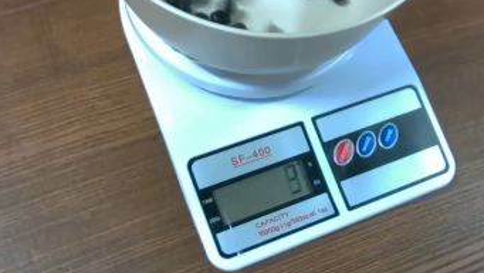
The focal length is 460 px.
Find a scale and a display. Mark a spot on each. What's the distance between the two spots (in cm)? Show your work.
Scale: at (297, 162), depth ≈ 25.2 cm
Display: at (277, 185), depth ≈ 24.8 cm
Difference across the image ≈ 1.6 cm
Depth difference = 25.2 - 24.8 = 0.4 cm
Straight-line distance = √(difference across the image² + depth difference²) = √(1.6² + 0.4²) = 1.6 cm
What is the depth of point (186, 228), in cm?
25.4
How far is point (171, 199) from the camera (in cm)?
25.7
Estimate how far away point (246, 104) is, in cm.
25.3
